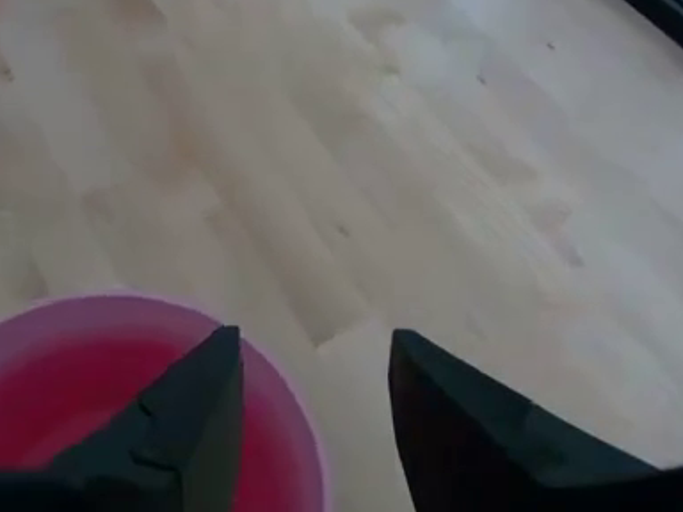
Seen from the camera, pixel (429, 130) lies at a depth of 0.444 meters.
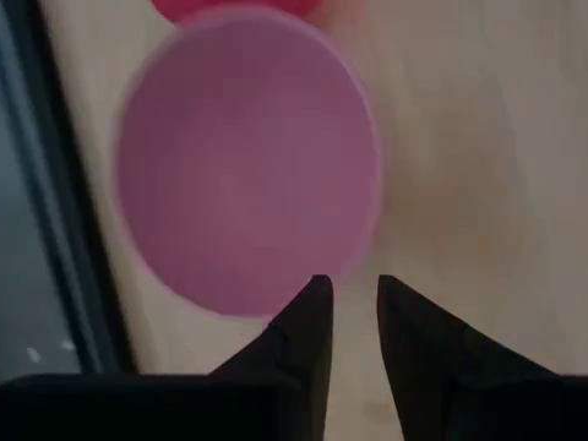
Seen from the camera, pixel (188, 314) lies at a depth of 0.303 meters.
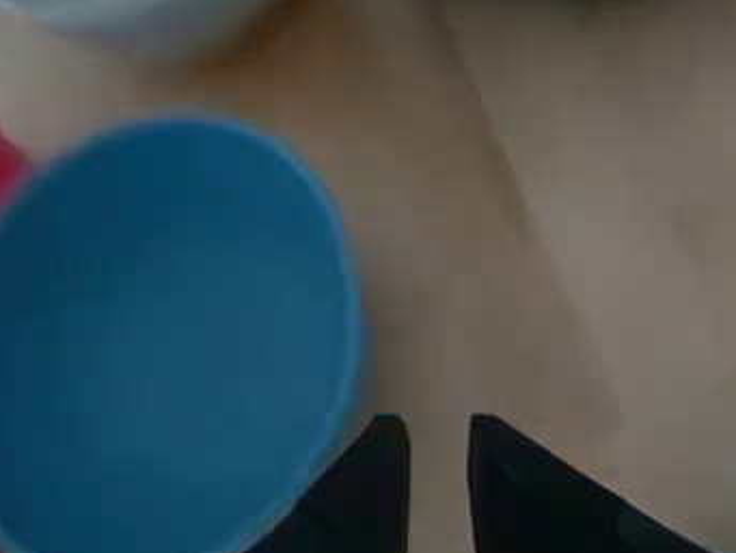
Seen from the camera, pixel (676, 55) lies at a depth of 0.267 meters.
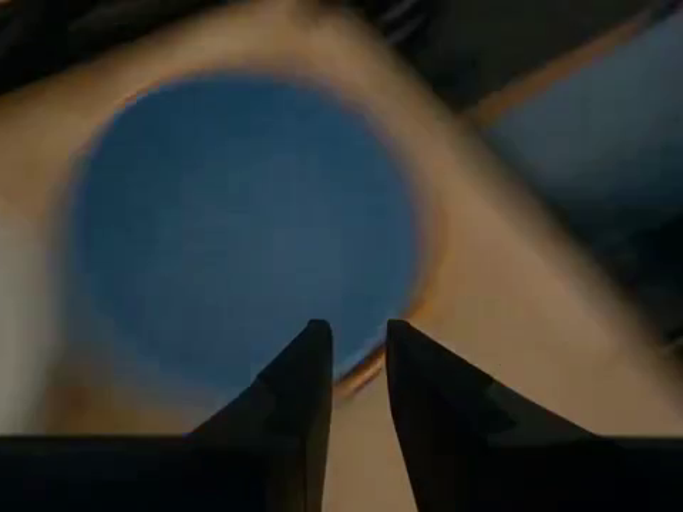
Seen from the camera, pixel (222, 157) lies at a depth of 0.268 meters.
